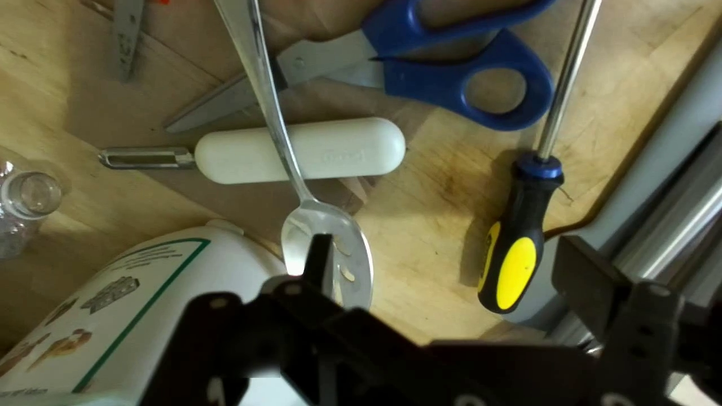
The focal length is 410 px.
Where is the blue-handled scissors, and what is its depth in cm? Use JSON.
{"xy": [354, 58], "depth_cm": 18.3}
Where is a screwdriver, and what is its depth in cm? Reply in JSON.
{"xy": [515, 237], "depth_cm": 20.7}
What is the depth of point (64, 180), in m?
0.266
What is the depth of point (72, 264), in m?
0.321
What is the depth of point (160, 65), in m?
0.206
